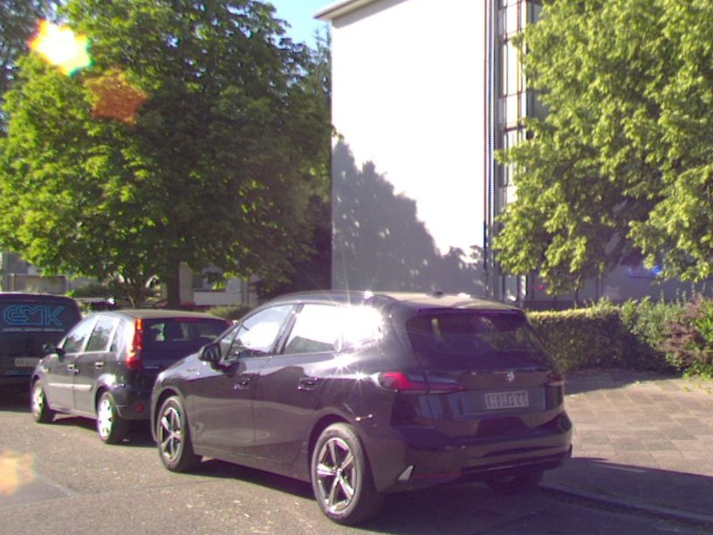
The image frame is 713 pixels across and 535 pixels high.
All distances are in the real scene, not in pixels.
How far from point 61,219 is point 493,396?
18.6m

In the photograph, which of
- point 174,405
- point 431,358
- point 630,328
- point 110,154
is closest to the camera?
point 431,358

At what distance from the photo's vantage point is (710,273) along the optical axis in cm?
1422

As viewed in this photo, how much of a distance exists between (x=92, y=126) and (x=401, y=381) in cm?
1914

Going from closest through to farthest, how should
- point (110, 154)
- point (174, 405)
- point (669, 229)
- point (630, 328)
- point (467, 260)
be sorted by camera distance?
point (174, 405)
point (669, 229)
point (630, 328)
point (110, 154)
point (467, 260)

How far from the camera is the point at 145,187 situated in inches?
866

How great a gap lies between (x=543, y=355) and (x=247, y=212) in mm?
20665

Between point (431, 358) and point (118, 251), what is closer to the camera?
point (431, 358)

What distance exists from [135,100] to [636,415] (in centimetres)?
1703

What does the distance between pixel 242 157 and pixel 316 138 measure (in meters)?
2.86

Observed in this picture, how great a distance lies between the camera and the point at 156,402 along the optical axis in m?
8.34

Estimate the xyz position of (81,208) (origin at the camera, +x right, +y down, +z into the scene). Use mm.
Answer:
(-6841, -1445, 23409)

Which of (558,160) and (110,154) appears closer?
(558,160)

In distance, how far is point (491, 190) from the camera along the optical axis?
86.2 feet

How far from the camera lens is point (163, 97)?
2330cm

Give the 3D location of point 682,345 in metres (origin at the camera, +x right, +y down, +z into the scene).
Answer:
(5.57, 1.29, 14.26)

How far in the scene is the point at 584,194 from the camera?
17199 millimetres

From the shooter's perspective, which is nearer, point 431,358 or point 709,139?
point 431,358

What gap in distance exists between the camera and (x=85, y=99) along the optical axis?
22.2 m

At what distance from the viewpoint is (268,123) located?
2255cm

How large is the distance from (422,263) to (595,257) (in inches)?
473

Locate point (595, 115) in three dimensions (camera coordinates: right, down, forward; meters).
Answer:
(4.91, -3.03, 17.41)

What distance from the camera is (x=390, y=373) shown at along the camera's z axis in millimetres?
5688
